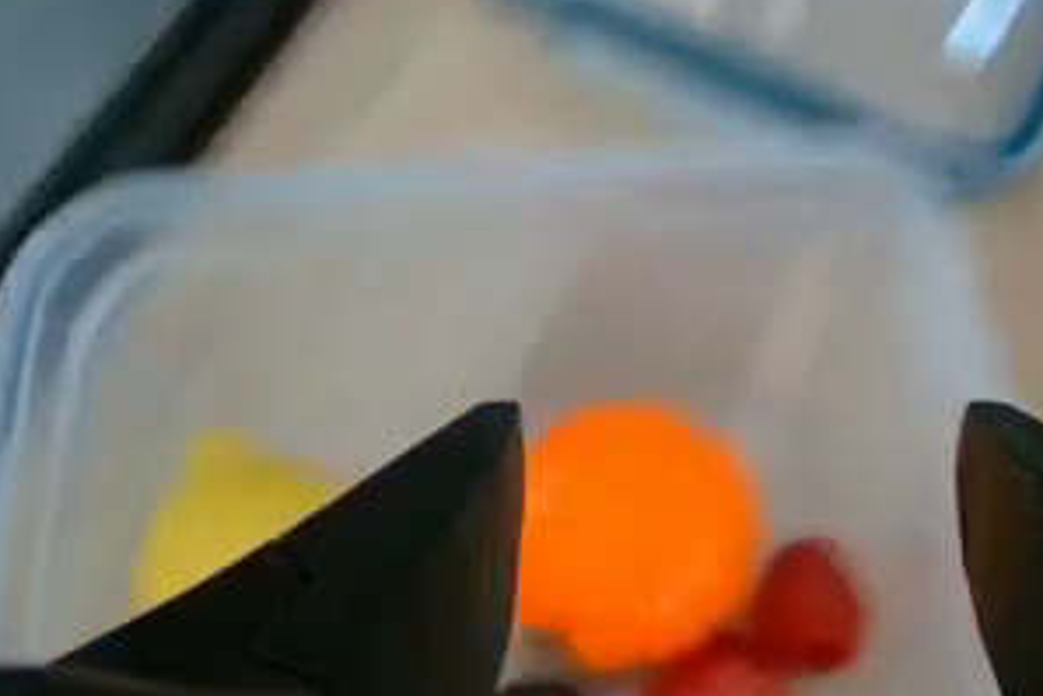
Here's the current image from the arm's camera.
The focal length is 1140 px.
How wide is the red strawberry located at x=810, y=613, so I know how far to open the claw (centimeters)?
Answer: 2.1 cm, roughly.
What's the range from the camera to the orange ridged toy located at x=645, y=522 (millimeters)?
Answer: Roughly 208 mm from the viewpoint.
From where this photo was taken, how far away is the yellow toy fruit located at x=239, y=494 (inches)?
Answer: Somewhere near 8.2 in.
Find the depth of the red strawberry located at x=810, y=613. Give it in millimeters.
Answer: I'd estimate 216 mm.
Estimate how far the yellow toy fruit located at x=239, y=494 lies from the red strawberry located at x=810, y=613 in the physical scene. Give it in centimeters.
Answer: Close to 10.9 cm.
